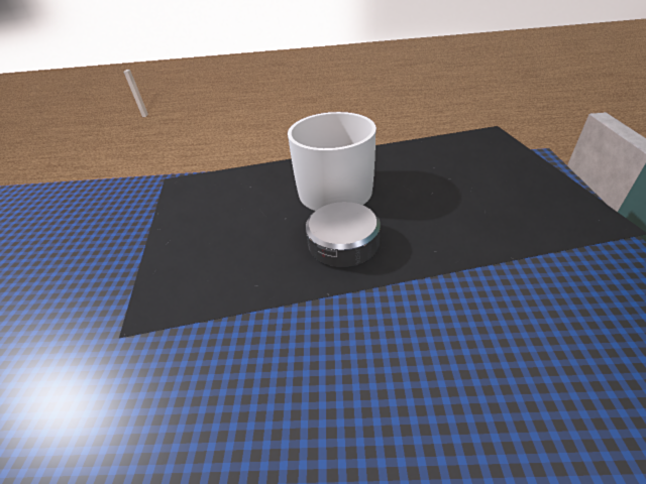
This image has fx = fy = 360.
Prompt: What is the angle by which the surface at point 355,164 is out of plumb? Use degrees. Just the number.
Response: 1

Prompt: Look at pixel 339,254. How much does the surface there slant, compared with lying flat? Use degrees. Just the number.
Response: 89

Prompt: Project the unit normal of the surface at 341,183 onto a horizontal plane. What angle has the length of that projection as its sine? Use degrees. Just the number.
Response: 88

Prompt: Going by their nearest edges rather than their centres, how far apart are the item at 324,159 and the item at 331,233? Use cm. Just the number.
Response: 2

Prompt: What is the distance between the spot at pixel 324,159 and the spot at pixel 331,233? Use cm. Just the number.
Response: 9

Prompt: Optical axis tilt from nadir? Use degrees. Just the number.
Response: 49

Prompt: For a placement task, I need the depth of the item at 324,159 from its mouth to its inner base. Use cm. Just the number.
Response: 9

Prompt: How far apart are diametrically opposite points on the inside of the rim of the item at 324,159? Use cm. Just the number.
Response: 10

